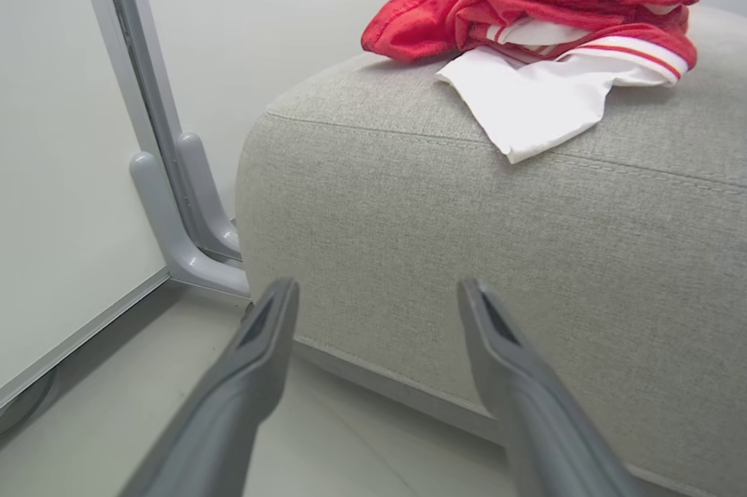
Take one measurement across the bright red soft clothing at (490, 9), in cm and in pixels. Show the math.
Physical size ≈ 21.8 cm
Endpoints: (383, 7), (687, 14)
Size in pixels = √((687 - 383)² + (14 - 7)²) = 304 px
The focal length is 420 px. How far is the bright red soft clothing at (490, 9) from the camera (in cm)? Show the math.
Distance = focal length · physical size / size in pixels = 420 · 21.8 / 304 = 30.1 cm
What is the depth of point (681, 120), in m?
0.248
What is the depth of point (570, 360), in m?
0.285
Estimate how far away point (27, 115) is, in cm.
41.0
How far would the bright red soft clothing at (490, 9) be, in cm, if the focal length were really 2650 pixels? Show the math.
Distance = focal length · physical size / size in pixels = 2650 · 21.8 / 304 = 190.0 cm
